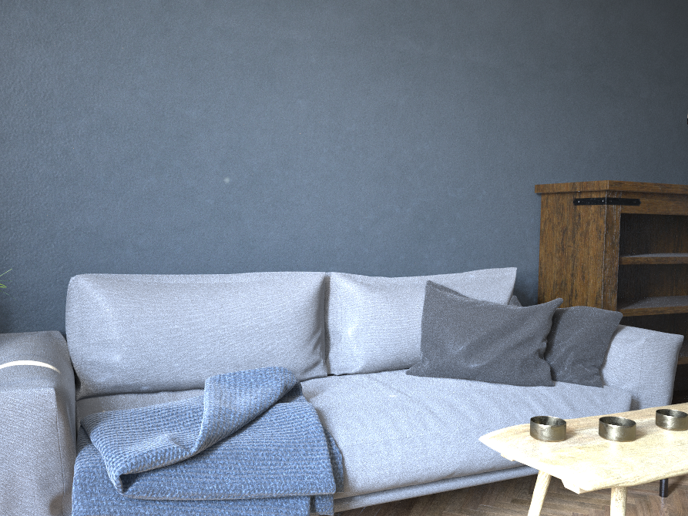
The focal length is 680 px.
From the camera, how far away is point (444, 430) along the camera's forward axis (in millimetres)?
2001

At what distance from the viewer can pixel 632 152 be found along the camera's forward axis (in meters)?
3.51

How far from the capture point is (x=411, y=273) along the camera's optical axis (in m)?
2.98

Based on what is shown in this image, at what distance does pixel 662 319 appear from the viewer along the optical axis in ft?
11.8

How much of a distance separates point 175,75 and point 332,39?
658mm

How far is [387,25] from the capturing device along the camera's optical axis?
113 inches

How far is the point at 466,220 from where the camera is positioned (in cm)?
309

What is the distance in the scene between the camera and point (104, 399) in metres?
2.08

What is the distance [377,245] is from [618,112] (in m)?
1.52

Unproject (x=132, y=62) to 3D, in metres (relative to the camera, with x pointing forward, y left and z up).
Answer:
(2.44, 0.75, 0.69)

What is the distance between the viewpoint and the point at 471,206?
3.10 meters

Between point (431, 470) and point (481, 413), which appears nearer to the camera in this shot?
point (431, 470)

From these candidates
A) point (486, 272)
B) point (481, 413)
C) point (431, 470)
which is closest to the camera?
point (431, 470)

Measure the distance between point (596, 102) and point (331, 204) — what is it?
154 centimetres

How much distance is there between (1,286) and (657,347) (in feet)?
7.44

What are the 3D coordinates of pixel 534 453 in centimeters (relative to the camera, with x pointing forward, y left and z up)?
(129, -36, -37)

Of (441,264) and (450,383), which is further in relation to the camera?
(441,264)

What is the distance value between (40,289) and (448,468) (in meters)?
1.48

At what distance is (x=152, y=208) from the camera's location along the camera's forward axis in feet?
8.20

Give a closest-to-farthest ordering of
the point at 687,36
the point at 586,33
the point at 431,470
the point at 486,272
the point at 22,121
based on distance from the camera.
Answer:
the point at 431,470, the point at 22,121, the point at 486,272, the point at 586,33, the point at 687,36

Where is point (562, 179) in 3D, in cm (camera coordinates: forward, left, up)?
(332, -106, 38)

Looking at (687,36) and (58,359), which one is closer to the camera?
(58,359)

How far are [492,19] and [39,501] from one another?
2.63m
